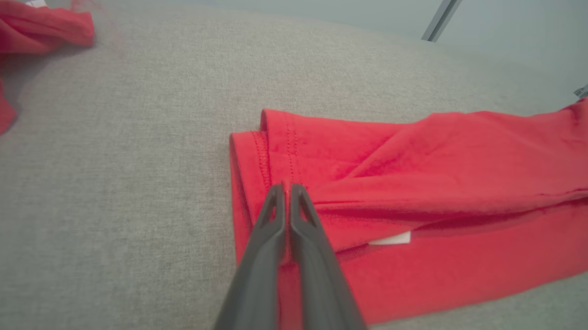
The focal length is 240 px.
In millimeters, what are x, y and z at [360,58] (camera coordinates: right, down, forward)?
(77, -124, 278)

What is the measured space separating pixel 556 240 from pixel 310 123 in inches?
7.66

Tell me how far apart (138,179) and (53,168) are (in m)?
0.047

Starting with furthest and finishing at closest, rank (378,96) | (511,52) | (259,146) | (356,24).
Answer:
(511,52) > (356,24) > (378,96) > (259,146)

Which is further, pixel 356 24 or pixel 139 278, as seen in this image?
pixel 356 24

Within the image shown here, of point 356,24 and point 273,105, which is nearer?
point 273,105

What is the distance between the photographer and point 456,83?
0.293 meters

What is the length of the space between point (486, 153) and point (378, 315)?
0.488ft

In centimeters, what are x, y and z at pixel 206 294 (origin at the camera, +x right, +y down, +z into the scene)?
(-4.1, 6.1, 11.3)

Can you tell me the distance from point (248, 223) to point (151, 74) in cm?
14.9

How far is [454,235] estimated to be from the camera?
0.151 m

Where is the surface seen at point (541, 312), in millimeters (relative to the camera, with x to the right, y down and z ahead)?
(163, 98, 153)

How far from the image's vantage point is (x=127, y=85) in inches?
6.86

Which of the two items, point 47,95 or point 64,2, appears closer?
point 47,95

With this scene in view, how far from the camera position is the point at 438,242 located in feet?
0.480

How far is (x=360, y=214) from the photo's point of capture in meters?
0.133

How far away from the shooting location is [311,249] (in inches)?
2.83

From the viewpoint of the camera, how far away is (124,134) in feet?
0.486

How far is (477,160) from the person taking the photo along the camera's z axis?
0.177 m

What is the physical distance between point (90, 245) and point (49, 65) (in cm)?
15.8

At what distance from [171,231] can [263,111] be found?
0.089 m

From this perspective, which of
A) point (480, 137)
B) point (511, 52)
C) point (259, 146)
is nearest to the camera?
point (259, 146)

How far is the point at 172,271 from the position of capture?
11.4 cm
